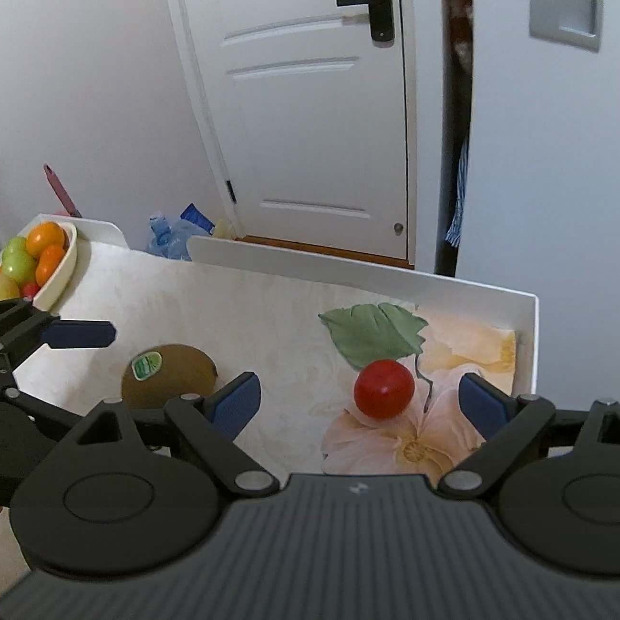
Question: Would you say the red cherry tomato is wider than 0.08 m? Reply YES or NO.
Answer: NO

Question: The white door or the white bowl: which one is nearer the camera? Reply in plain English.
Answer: Between the white door and the white bowl, the lens is nearest to the white bowl.

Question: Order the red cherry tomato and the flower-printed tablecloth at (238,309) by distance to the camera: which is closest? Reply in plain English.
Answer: Out of the red cherry tomato and the flower-printed tablecloth, closest to the camera is the red cherry tomato.

